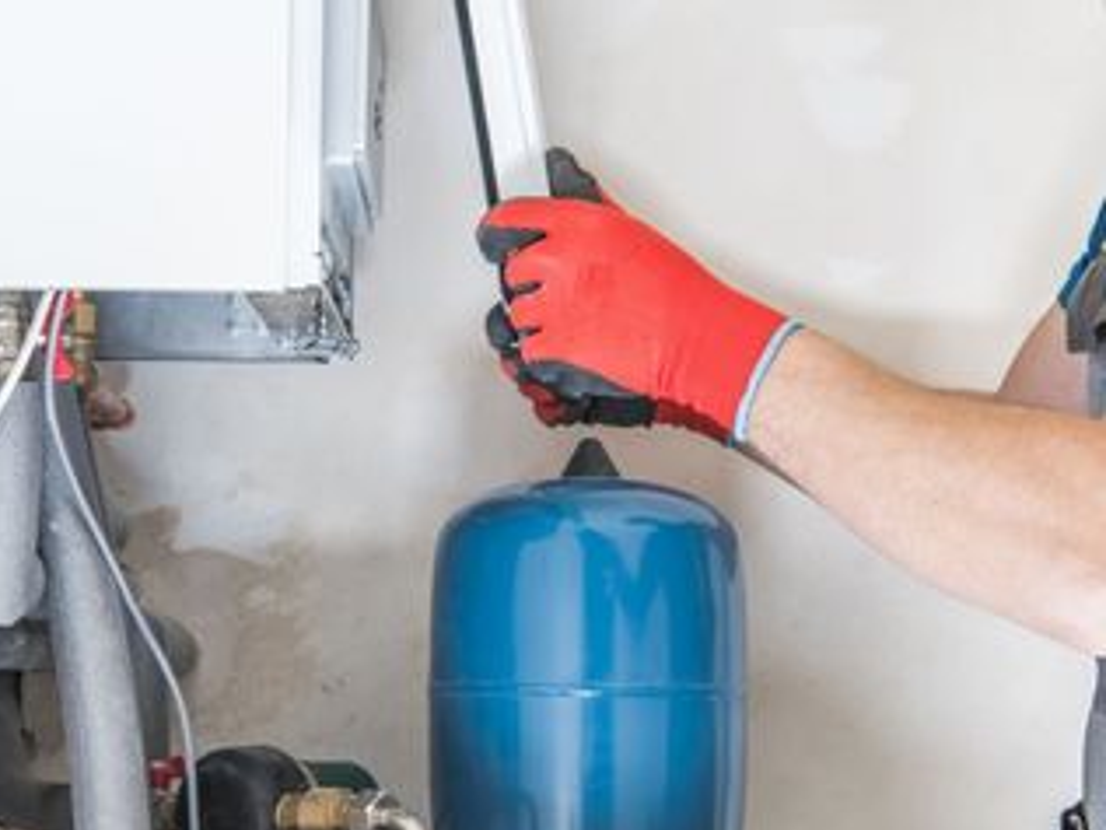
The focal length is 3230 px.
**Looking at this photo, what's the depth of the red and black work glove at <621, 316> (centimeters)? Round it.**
approximately 190 cm

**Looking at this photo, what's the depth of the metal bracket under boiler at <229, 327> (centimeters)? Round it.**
approximately 219 cm

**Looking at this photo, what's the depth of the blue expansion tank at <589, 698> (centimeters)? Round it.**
approximately 191 cm

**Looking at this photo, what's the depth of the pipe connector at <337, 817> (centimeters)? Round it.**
approximately 191 cm

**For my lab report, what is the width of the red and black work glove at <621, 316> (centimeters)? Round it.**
approximately 13 cm

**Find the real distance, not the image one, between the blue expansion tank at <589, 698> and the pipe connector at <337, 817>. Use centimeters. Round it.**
approximately 17 cm

